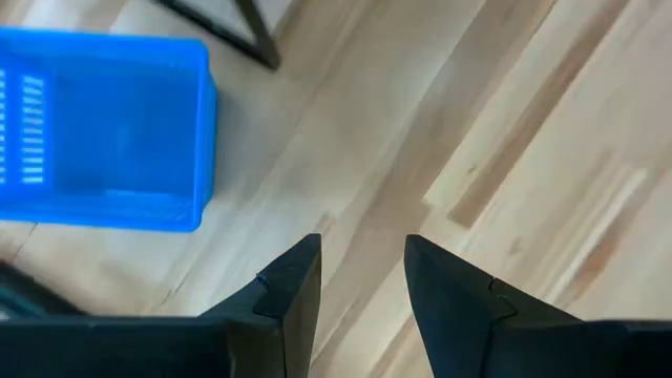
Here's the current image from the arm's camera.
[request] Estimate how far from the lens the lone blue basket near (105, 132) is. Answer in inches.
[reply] About 10 in.
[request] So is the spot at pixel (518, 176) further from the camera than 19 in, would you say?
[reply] No.
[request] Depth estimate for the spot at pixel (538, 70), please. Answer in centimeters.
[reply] About 26 cm.
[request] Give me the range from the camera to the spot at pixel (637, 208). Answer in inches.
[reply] About 10 in.
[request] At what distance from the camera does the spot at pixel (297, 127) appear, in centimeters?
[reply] About 26 cm.
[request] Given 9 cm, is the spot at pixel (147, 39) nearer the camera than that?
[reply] No.
